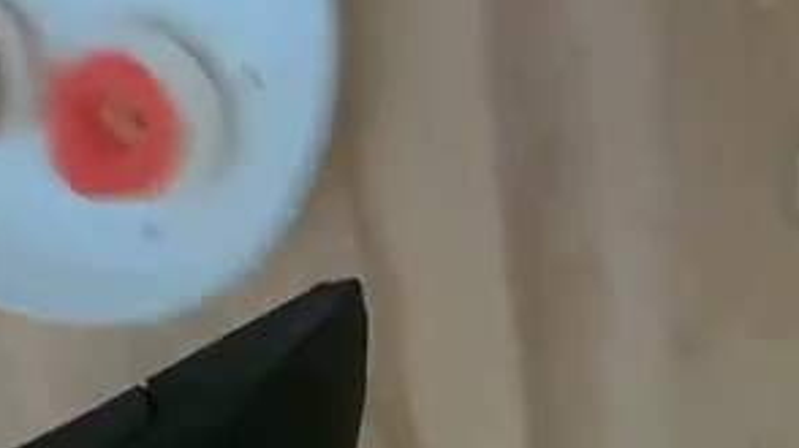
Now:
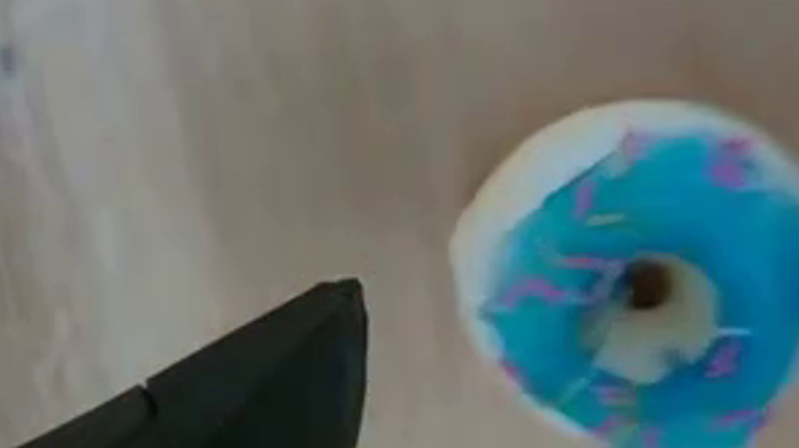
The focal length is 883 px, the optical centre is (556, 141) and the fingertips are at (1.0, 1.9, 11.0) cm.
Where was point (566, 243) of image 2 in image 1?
out of view
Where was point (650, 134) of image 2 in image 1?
out of view
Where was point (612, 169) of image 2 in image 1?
out of view
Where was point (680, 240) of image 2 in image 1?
out of view
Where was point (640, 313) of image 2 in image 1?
out of view
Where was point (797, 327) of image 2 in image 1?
out of view
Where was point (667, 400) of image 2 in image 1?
out of view
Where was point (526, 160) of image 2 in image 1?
out of view
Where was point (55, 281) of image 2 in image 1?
[572, 175]
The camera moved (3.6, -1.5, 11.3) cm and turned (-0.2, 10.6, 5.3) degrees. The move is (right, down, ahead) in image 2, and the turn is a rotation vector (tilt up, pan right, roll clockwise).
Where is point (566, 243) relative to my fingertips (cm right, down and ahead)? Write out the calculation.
In image 1: out of view, so can't triangulate
Depth by eye ≈ 10.8 cm
Right of the camera = (x - centre x) × depth / focal length = (566 - 556) × 10.8 / 883 = 0.1 cm
Down from the camera = (y - centre y) × depth / focal length = (243 - 141) × 10.8 / 883 = 1.2 cm
Offset = (right, down, depth) - fingertips = (0.1, 1.2, 10.8) - (1.0, 1.9, 11.0) = (-0.9, -0.7, -0.2) cm
Is that point where the fingertips would close? yes
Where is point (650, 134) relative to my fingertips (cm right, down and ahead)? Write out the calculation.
In image 1: out of view, so can't triangulate
Depth by eye ≈ 10.8 cm
Right of the camera = (x - centre x) × depth / focal length = (650 - 556) × 10.8 / 883 = 1.1 cm
Down from the camera = (y - centre y) × depth / focal length = (134 - 141) × 10.8 / 883 = -0.1 cm
Offset = (right, down, depth) - fingertips = (1.1, -0.1, 10.8) - (1.0, 1.9, 11.0) = (0.1, -2.0, -0.2) cm
Is that point where the fingertips would close? no
